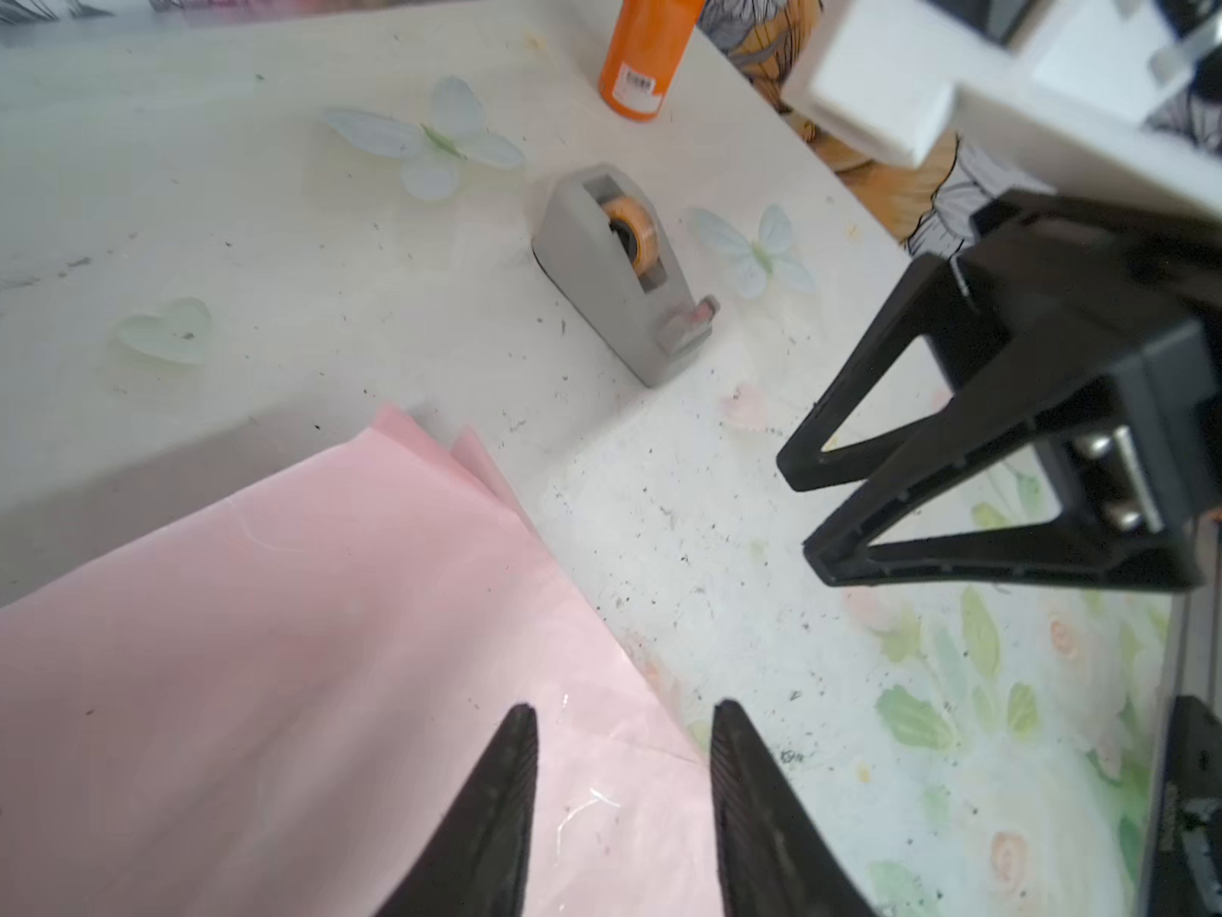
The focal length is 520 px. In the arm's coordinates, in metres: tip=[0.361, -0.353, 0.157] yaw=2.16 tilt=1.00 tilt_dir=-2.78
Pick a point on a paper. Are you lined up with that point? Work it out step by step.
Paper: pixel (204, 733)
Where the gripper would land, going straight down: (545, 741)
Offset right in the picture ≈ -0.081 m
Offset up in the picture ≈ 0.001 m
Picture right, in the arm's axes = (cos(yaw), sin(yaw)) = (cos(2.16), sin(2.16)) = (-0.556, 0.831)
Picture up, in the arm's axes = (-sin(yaw), cos(yaw)) = (-0.831, -0.556)
Move = offset right * picture right + offset up * picture up = -0.081 * (-0.556, 0.831) + 0.001 * (-0.831, -0.556) = (0.044, -0.068) m
New position = tip + move = (0.361, -0.353) + (0.044, -0.068) = (0.405, -0.421) m
Distance to move = sqrt(0.044^2 + (-0.068)^2) = 0.081 m
Lined up (within 0.02 m)? 0.081 >= 0.02, so no
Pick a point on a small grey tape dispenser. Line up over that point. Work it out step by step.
Small grey tape dispenser: pixel (601, 246)
Where the gripper would land, going straight down: (545, 741)
Offset right in the picture ≈ 0.021 m
Offset up in the picture ≈ 0.222 m
Picture right, in the arm's axes = (cos(yaw), sin(yaw)) = (cos(2.16), sin(2.16)) = (-0.556, 0.831)
Picture up, in the arm's axes = (-sin(yaw), cos(yaw)) = (-0.831, -0.556)
Move = offset right * picture right + offset up * picture up = 0.021 * (-0.556, 0.831) + 0.222 * (-0.831, -0.556) = (-0.196, -0.106) m
New position = tip + move = (0.361, -0.353) + (-0.196, -0.106) = (0.165, -0.459) m
Distance to move = sqrt((-0.196)^2 + (-0.106)^2) = 0.223 m
Lined up before the move (within 0.02 m)? 0.223 >= 0.02, so no
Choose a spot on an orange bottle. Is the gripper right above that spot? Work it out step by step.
Orange bottle: pixel (626, 68)
Where the gripper would land, going straight down: (545, 741)
Offset right in the picture ≈ 0.039 m
Offset up in the picture ≈ 0.412 m
Picture right, in the arm's axes = (cos(yaw), sin(yaw)) = (cos(2.16), sin(2.16)) = (-0.556, 0.831)
Picture up, in the arm's axes = (-sin(yaw), cos(yaw)) = (-0.831, -0.556)
Move = offset right * picture right + offset up * picture up = 0.039 * (-0.556, 0.831) + 0.412 * (-0.831, -0.556) = (-0.364, -0.197) m
New position = tip + move = (0.361, -0.353) + (-0.364, -0.197) = (-0.003, -0.550) m
Distance to move = sqrt((-0.364)^2 + (-0.197)^2) = 0.414 m
Lined up (within 0.02 m)? 0.414 >= 0.02, so no
